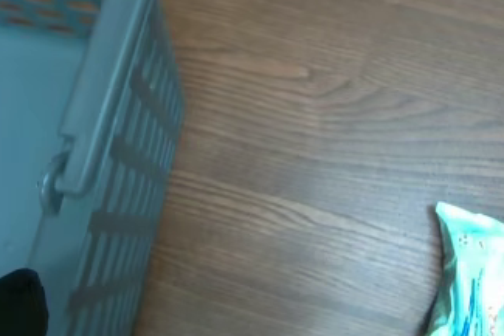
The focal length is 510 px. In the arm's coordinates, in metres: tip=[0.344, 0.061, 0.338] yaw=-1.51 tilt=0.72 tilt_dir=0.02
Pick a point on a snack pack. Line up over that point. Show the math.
Snack pack: at (490, 245)
Going straight down, the gripper lands at: (283, 267)
Gap right in the picture ≈ 0.171 m
Gap up in the picture ≈ 0.019 m
Picture right, in the arm's axes = (cos(yaw), sin(yaw)) = (cos(-1.51), sin(-1.51)) = (0.061, -0.998)
Picture up, in the arm's axes = (-sin(yaw), cos(yaw)) = (0.998, 0.061)
Move = gap right * picture right + gap up * picture up = 0.171 * (0.061, -0.998) + 0.019 * (0.998, 0.061) = (0.029, -0.169) m
Goal = tip + move = (0.344, 0.061) + (0.029, -0.169) = (0.373, -0.108) m
Length of the move = sqrt(0.029^2 + (-0.169)^2) = 0.171 m
Lined up before moving (within 0.02 m)? 0.171 >= 0.02, so no
